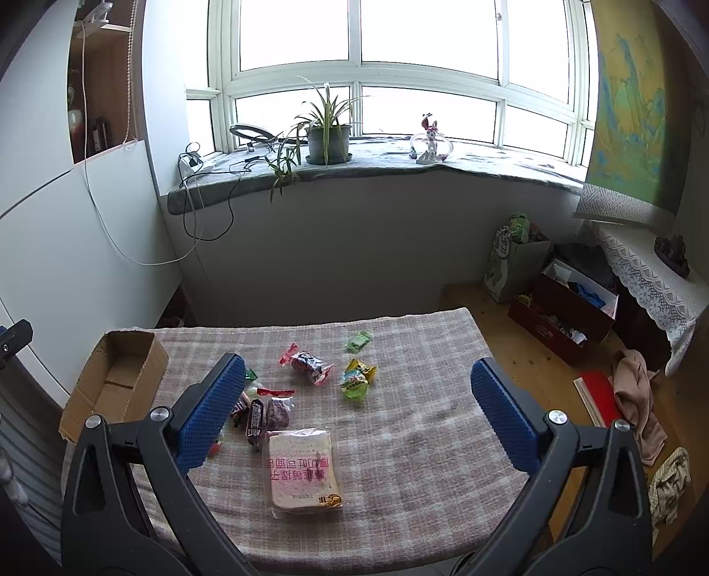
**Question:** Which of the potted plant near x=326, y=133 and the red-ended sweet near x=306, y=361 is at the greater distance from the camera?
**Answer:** The potted plant, by depth.

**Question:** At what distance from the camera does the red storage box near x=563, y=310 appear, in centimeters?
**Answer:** Maybe 67.7 centimeters.

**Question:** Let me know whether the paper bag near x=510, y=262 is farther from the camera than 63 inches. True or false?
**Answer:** false

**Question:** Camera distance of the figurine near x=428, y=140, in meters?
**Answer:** 0.840 meters, roughly.

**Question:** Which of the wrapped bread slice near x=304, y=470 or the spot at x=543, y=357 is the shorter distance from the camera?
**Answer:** The wrapped bread slice near x=304, y=470, it seems.

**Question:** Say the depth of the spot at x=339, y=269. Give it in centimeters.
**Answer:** Around 88.5 centimeters.

